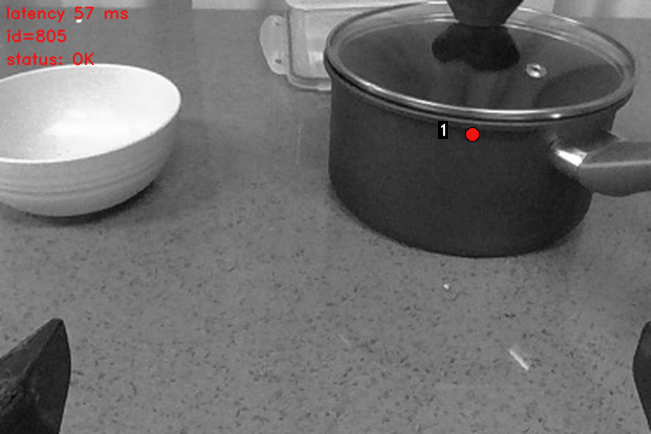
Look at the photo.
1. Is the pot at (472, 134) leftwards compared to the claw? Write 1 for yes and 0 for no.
0
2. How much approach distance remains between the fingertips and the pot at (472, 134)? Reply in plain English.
Measured along the approach axis, the fingertips are short of the pot at (472, 134) by 22.1 cm.
